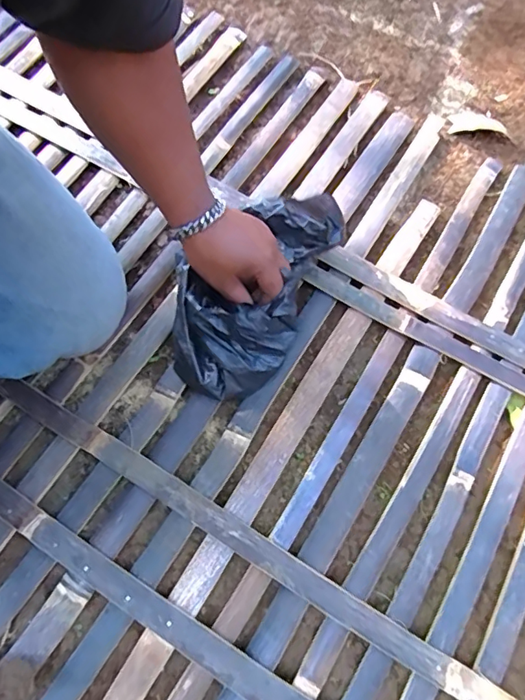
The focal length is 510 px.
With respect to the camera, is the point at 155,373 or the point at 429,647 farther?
the point at 155,373

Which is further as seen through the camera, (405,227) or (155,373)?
(405,227)

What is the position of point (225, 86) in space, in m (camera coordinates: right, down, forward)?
(-0.053, -0.382, 0.736)

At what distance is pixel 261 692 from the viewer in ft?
1.547

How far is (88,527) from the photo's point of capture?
532 millimetres

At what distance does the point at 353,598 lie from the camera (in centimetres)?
49.9

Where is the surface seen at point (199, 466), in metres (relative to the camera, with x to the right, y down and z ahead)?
(-0.070, 0.131, 0.567)

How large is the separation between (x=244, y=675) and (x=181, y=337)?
33.8 cm

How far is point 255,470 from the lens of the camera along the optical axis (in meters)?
0.548

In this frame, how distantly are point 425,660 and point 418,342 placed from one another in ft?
1.068

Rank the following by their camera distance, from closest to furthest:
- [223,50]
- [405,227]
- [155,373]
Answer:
[155,373] < [405,227] < [223,50]

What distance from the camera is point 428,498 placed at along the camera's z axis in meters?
0.557

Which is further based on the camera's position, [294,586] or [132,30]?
[294,586]

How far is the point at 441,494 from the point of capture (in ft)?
1.804

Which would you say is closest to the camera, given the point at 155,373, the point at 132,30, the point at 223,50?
the point at 132,30

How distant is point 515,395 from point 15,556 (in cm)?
57.0

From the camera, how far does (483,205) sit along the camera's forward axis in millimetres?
688

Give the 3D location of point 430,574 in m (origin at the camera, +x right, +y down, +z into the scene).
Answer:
(0.171, 0.229, 0.517)

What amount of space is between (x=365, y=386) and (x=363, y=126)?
0.378 m

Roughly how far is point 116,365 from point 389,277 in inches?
13.59

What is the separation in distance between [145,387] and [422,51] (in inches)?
26.52

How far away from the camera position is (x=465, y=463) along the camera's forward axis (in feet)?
1.806

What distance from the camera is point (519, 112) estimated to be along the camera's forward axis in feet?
2.444
